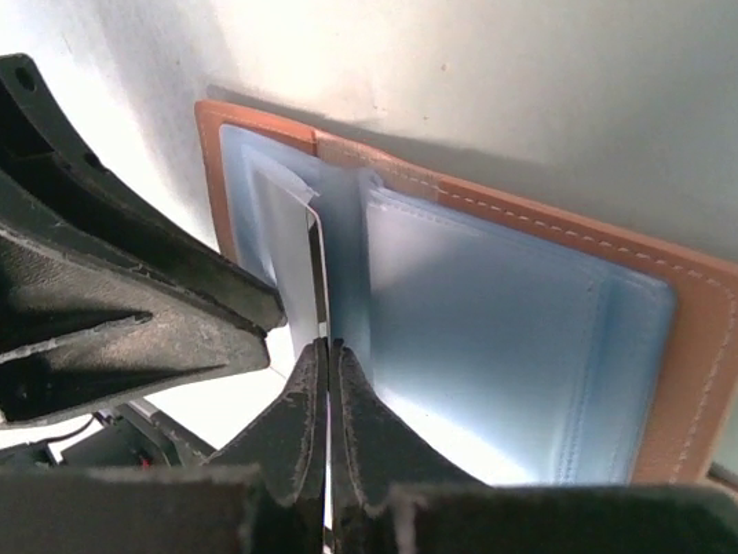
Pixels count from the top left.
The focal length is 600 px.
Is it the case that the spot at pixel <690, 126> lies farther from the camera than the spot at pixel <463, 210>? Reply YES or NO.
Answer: NO
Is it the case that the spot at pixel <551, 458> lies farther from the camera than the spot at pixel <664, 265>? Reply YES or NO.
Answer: YES
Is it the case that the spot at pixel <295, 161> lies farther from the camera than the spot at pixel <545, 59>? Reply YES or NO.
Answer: YES
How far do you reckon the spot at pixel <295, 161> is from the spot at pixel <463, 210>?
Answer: Roughly 5.6 centimeters
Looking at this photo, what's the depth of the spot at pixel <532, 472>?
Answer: Roughly 13.7 centimeters
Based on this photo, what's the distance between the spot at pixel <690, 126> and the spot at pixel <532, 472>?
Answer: Roughly 8.3 centimeters
